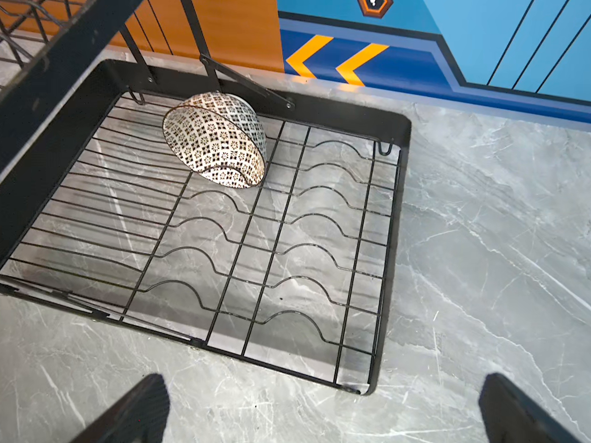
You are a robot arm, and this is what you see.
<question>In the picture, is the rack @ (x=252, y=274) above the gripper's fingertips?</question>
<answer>yes</answer>
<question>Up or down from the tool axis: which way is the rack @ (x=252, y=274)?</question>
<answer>down</answer>
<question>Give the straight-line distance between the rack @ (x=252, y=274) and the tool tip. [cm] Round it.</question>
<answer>27 centimeters</answer>
